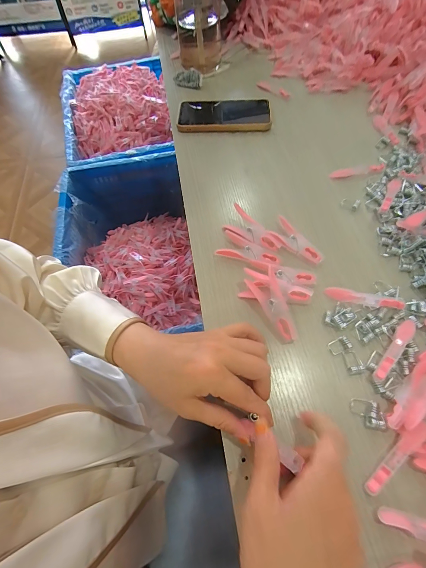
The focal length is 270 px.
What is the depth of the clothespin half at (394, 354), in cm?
27.2
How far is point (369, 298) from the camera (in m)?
0.294
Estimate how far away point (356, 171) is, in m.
0.401
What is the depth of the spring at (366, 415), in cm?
25.3
